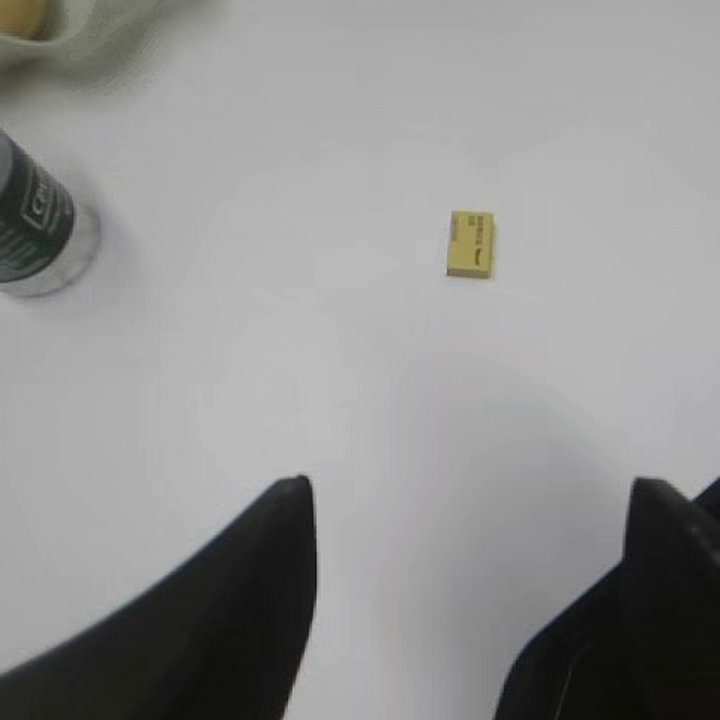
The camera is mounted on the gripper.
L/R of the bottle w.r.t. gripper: left
